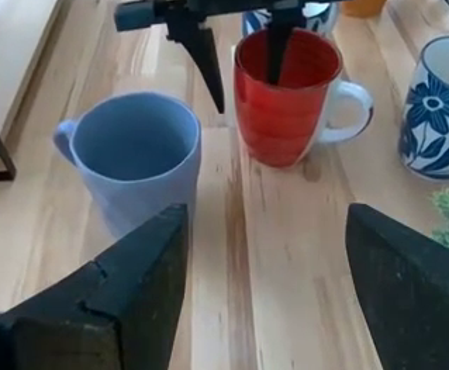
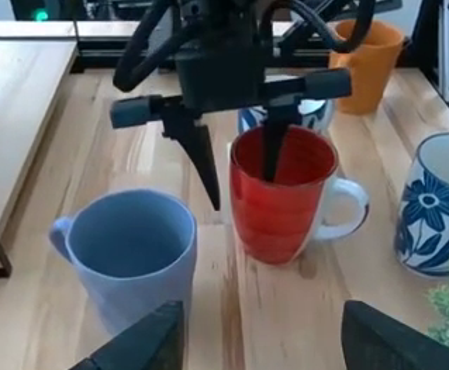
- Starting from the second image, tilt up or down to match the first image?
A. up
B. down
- B
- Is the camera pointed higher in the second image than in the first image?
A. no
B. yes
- B
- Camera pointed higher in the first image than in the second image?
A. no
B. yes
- A
